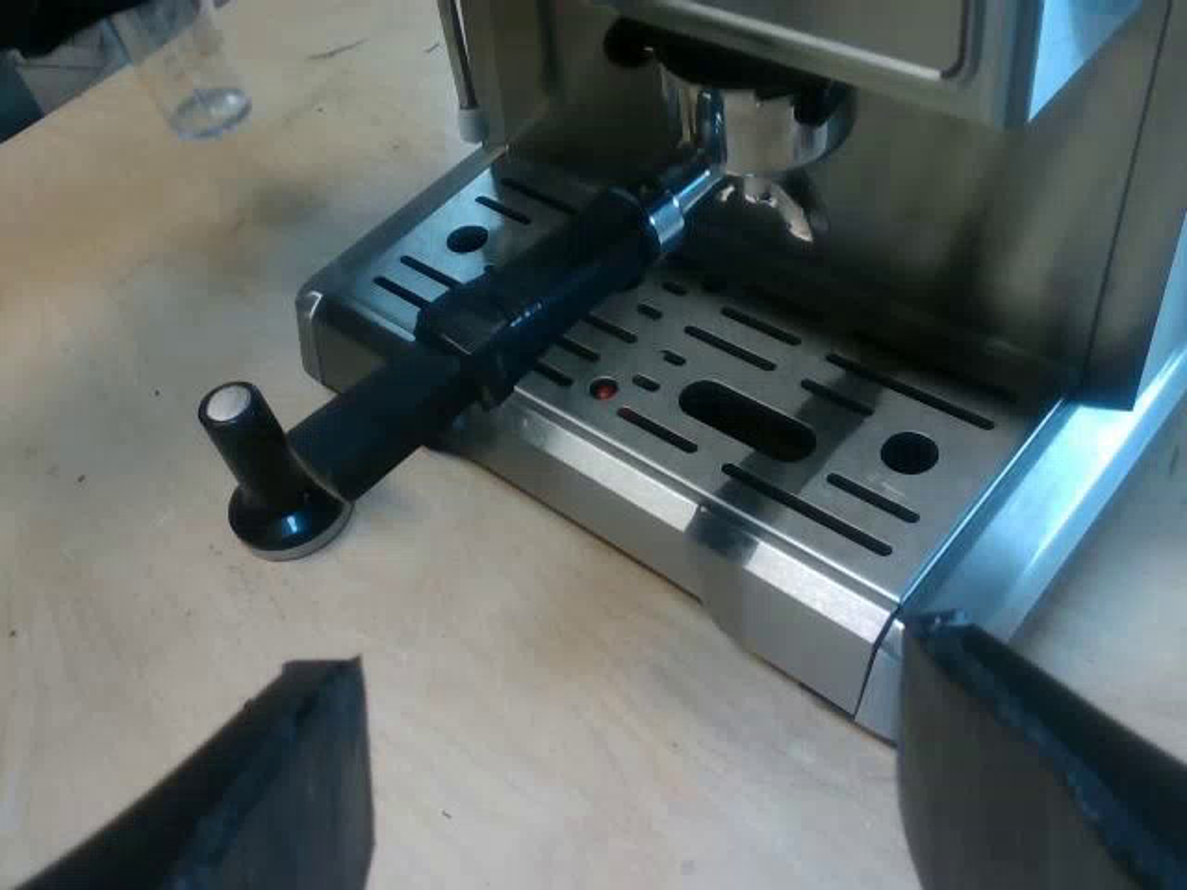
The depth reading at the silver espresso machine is 42cm.
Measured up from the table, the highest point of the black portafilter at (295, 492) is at 16cm.
